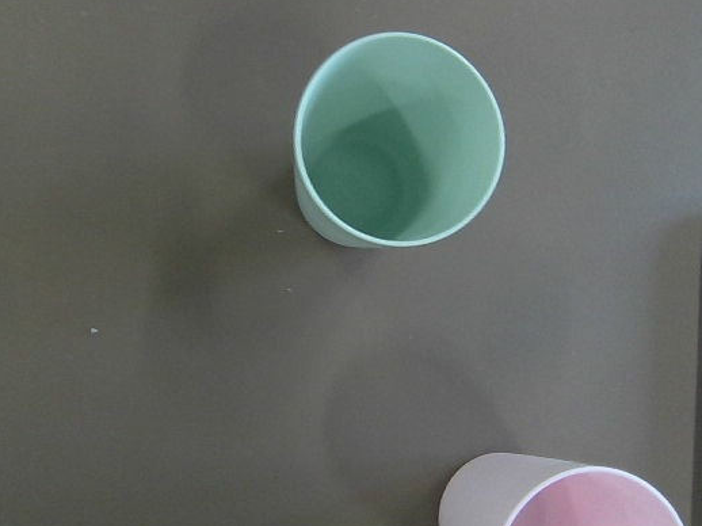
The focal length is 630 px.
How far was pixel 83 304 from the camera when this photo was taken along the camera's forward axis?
0.894 feet

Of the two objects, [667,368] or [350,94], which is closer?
[350,94]

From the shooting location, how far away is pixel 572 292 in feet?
1.04

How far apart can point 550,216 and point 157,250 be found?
192mm

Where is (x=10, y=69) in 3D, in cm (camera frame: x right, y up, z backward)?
(-15.3, 8.7, -27.7)

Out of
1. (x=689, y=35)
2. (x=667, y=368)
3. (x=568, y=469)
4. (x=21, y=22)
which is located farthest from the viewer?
(x=689, y=35)

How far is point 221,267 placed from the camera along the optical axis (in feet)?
0.94

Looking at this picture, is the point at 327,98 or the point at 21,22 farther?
the point at 21,22

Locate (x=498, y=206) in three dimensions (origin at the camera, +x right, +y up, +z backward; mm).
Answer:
(72, 28, -315)

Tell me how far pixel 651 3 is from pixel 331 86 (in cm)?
20.9

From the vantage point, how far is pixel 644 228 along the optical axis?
1.081 feet

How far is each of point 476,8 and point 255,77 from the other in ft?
0.39

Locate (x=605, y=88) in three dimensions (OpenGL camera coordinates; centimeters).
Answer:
(13.2, 9.0, -33.4)

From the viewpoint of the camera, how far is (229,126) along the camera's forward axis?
294 millimetres

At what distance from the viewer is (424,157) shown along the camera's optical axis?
11.22 inches

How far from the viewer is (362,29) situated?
1.024 ft

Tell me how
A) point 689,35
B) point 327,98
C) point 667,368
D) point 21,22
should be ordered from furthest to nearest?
1. point 689,35
2. point 667,368
3. point 21,22
4. point 327,98

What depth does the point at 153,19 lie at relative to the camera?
292 millimetres

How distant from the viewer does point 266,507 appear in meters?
0.28

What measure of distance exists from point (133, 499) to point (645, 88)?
0.32 metres

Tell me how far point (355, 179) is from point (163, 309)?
0.11 metres

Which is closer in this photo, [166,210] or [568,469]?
[568,469]

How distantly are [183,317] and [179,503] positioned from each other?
8.1 cm
